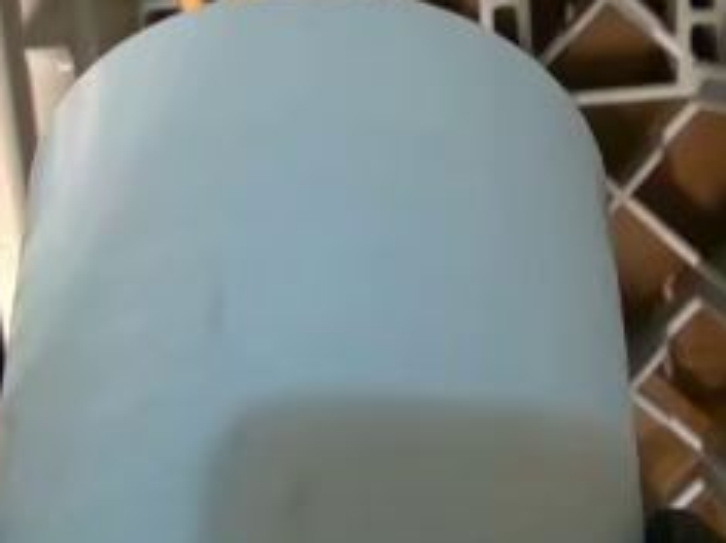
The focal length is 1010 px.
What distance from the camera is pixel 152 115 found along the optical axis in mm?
94

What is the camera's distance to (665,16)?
0.265 meters

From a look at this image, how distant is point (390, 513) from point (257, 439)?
0.038ft

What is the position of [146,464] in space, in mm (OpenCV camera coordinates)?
(-17, 15, 78)

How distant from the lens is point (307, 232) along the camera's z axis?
85 mm

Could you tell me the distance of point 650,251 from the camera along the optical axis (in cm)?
28.8

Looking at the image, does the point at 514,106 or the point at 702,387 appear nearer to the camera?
the point at 514,106

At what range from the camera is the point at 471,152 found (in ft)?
0.307

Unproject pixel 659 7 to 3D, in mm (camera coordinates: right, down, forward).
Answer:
(77, -69, 265)

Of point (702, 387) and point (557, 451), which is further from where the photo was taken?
point (702, 387)

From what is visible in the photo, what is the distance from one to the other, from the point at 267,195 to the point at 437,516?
30mm

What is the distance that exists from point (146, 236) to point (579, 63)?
0.674ft

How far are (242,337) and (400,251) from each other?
0.050ft

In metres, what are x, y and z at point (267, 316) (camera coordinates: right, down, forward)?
(-0.008, 0.004, 0.082)

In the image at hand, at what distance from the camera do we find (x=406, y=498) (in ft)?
0.254

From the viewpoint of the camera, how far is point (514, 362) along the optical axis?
0.281ft

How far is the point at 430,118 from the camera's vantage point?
0.094 meters

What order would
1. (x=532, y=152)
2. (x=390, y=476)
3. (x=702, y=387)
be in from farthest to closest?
(x=702, y=387), (x=532, y=152), (x=390, y=476)

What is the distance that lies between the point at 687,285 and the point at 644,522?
0.642ft

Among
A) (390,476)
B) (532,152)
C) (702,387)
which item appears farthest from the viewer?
(702,387)

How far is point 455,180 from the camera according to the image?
0.091 meters

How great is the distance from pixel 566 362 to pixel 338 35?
37mm
